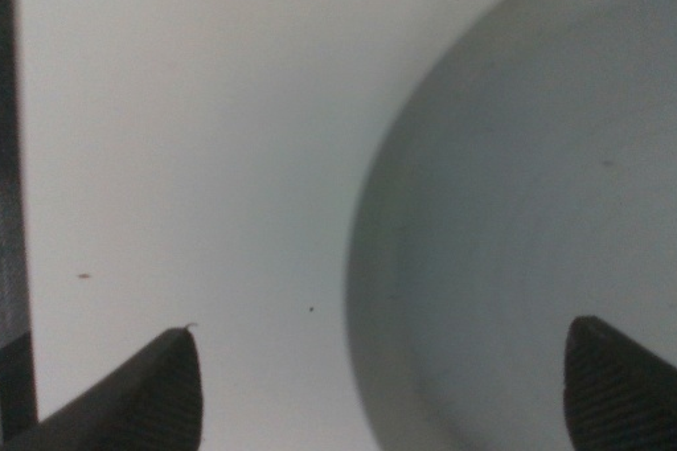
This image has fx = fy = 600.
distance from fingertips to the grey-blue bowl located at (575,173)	3.2in
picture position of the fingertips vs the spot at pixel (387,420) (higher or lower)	higher
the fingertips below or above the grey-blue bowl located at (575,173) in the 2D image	below
